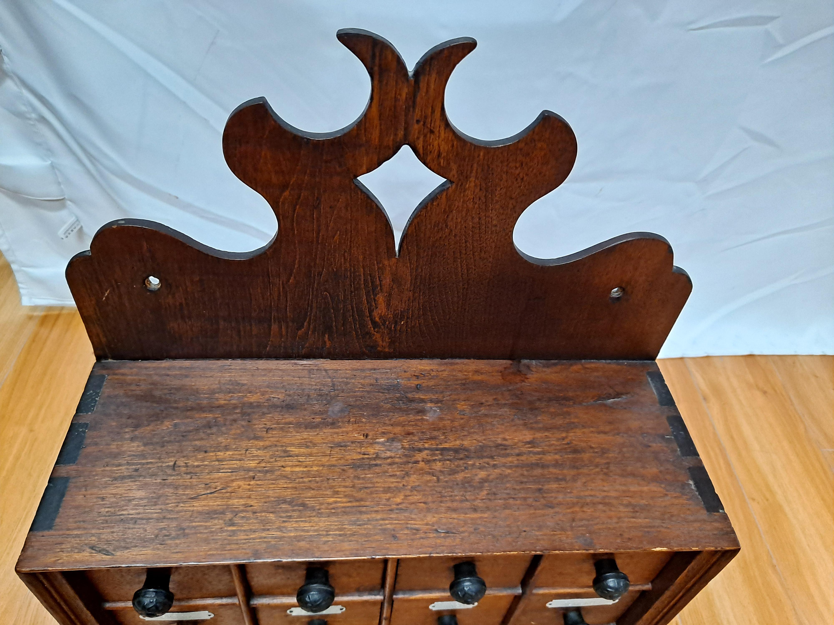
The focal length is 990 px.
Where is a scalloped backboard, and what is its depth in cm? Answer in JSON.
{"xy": [359, 255], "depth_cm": 56.9}
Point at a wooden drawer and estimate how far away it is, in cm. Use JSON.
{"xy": [179, 582], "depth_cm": 56.4}
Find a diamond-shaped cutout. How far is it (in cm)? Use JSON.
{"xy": [401, 187], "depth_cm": 79.9}
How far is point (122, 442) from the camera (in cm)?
56.6
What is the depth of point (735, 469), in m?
0.857
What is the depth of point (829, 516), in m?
0.829
